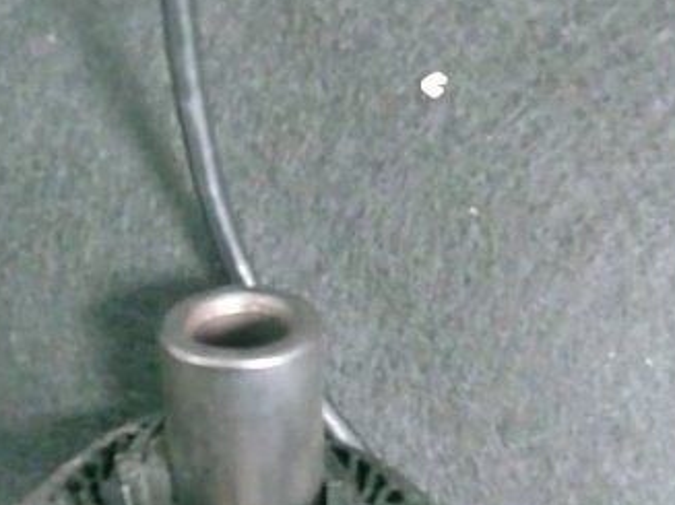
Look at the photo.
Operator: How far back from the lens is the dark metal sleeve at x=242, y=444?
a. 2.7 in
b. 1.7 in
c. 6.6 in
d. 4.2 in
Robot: d
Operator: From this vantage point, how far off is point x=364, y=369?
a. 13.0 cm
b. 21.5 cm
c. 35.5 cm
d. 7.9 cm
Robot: a
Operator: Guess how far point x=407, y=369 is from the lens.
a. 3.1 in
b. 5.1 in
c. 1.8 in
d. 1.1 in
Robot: b
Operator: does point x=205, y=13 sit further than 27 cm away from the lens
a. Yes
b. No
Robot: b
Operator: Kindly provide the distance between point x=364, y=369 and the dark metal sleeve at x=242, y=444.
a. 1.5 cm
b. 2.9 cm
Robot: b
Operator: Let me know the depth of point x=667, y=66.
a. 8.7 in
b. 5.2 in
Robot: b
